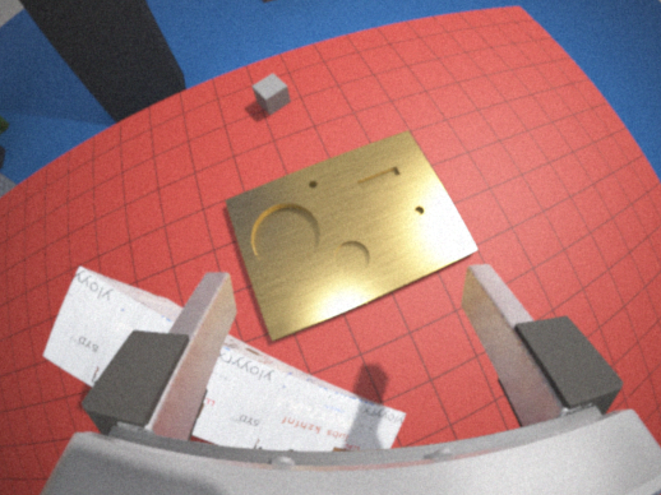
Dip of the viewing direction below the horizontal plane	73°
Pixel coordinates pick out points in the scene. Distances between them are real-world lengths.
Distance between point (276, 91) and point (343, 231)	13 cm
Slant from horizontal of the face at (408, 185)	0°
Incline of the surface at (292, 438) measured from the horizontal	28°
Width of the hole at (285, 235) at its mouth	5 cm
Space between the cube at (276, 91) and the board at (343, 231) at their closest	7 cm
